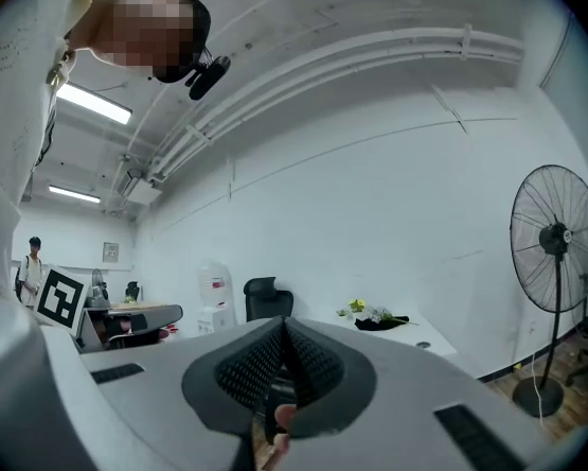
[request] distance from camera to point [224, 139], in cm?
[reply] Around 230.9cm
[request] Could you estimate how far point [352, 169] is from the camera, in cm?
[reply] Around 133.6cm
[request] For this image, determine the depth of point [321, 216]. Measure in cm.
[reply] Around 136.9cm
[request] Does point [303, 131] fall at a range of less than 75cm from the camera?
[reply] Nope
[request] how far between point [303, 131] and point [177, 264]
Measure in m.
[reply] Around 2.652m
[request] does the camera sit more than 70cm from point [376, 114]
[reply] Yep
